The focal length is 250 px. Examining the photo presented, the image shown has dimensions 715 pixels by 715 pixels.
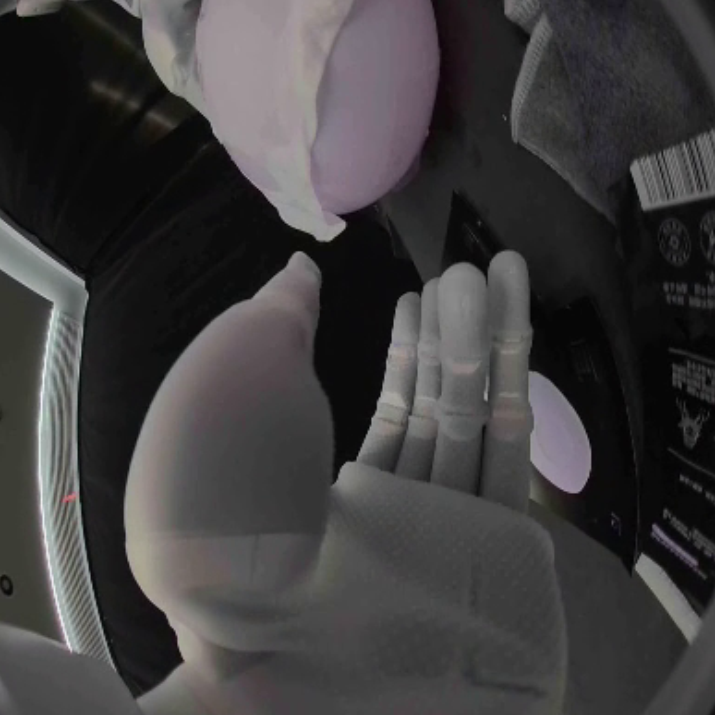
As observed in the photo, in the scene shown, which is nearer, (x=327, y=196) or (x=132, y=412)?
(x=327, y=196)

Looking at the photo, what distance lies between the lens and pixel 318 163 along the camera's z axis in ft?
0.417

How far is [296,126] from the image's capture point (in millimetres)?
107

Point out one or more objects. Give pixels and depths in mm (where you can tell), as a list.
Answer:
- white sheet mask (270,80): 88 mm
- black packet (704,368)

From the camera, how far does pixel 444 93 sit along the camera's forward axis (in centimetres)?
13.6

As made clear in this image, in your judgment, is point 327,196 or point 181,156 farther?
point 181,156

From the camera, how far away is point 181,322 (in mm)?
736

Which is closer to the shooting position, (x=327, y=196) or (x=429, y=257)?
(x=327, y=196)

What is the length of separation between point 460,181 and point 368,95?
10.3 cm

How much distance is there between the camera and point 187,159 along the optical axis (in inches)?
36.64

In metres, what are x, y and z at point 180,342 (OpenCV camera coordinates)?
(-0.599, -0.037, 0.715)

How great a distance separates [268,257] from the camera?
725mm

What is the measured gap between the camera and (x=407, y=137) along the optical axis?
13.4 centimetres

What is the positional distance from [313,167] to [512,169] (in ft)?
0.398

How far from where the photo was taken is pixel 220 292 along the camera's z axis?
2.397 feet

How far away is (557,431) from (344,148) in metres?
0.218

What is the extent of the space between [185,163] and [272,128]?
135.1cm

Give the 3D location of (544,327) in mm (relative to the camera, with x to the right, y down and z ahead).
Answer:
(130, -15, 147)
